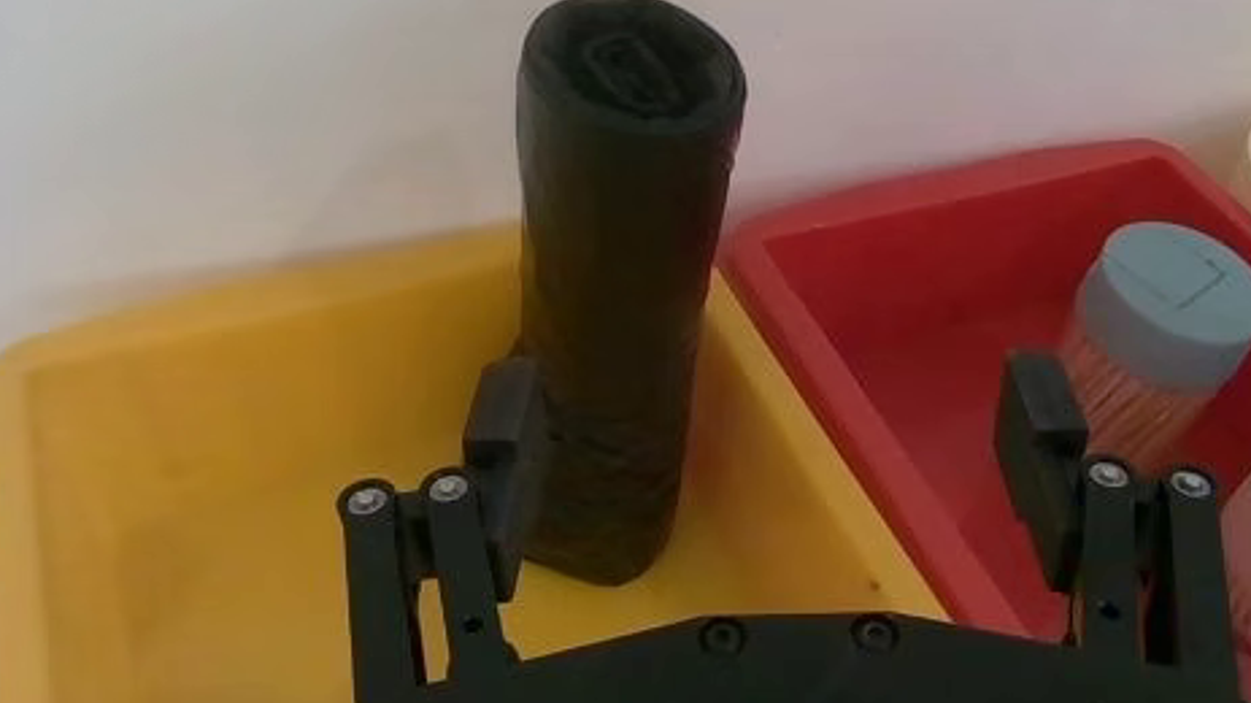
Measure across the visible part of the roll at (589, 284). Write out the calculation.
Actual size ≈ 4.0 cm
Edge pixels: (523, 273), (704, 304)
Apparent size = √((704 − 523)² + (304 − 273)²) = 184 px
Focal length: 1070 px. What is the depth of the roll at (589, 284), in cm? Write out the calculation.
Depth = focal length × actual size / apparent size = 1070 × 4.0 / 184 = 23.3 cm
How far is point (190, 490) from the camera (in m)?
0.294
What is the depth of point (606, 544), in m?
0.294
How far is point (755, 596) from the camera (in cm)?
31.1
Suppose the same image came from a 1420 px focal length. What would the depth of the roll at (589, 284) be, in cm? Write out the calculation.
Depth = focal length × actual size / apparent size = 1420 × 4.0 / 184 = 30.9 cm
